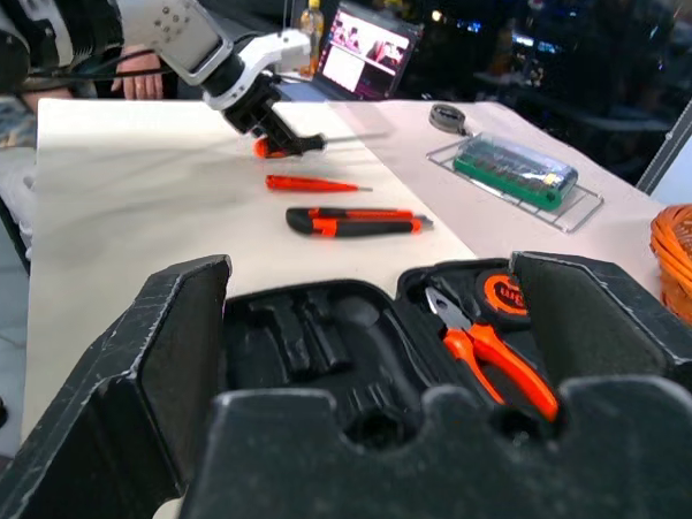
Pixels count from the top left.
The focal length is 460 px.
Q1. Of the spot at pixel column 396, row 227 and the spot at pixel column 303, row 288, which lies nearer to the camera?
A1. spot at pixel column 303, row 288

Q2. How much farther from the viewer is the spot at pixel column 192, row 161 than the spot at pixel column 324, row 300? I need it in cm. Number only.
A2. 16.3

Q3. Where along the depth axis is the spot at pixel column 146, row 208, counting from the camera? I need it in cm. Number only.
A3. 41.3

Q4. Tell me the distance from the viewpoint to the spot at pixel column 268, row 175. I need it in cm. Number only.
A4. 47.1

